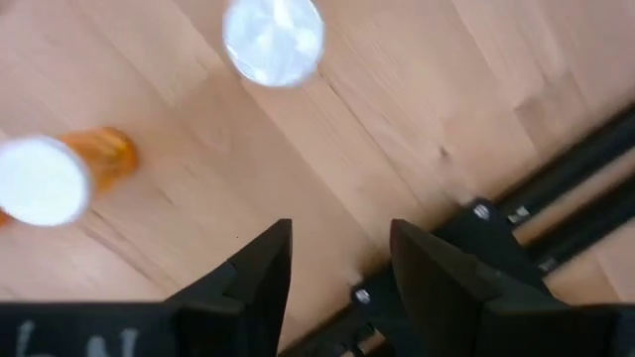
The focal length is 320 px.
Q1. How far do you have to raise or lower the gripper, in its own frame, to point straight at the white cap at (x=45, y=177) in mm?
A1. up: 2 millimeters

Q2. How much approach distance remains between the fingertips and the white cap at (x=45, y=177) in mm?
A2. 47 millimeters

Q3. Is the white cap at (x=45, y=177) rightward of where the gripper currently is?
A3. no

